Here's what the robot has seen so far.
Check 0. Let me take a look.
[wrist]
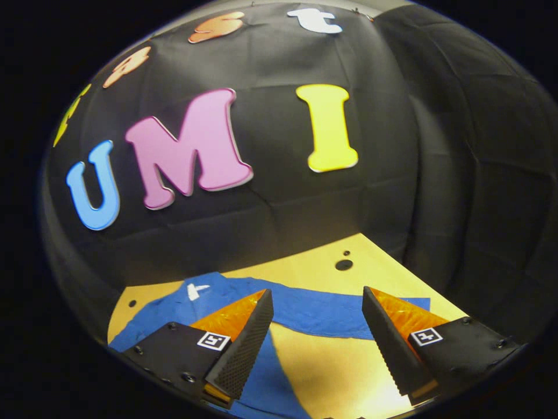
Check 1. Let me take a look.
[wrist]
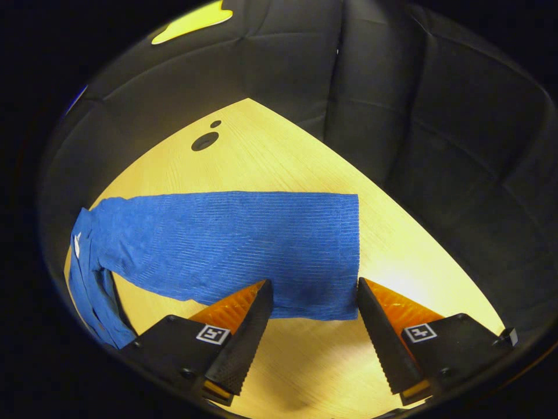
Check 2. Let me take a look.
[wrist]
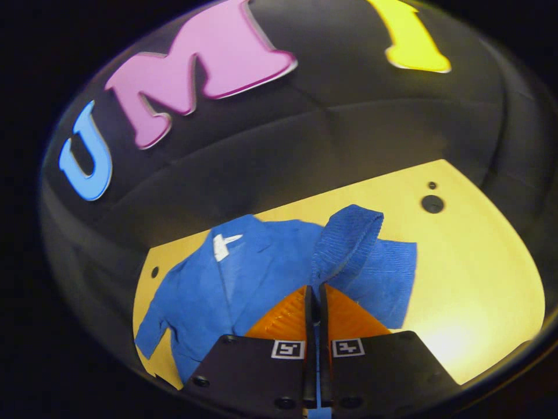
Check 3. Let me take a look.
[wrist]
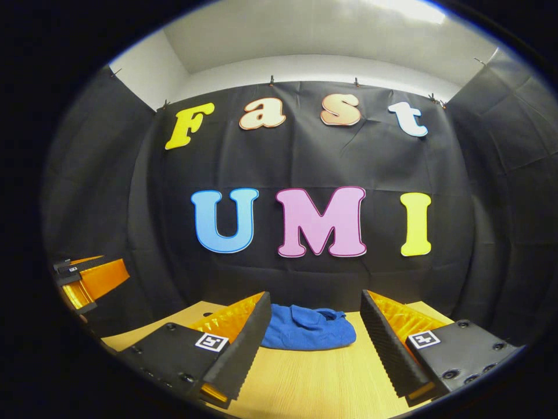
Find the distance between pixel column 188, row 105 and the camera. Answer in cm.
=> ~93.3 cm.
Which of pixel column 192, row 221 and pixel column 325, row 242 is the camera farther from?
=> Pixel column 192, row 221.
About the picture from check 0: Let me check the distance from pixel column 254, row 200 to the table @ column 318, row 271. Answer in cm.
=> ~29.7 cm.
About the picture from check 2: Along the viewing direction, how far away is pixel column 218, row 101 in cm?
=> ~24.6 cm.
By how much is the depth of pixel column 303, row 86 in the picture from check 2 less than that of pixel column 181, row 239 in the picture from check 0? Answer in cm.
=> 32.4 cm.
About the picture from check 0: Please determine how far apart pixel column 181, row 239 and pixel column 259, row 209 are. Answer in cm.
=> ~29.4 cm.
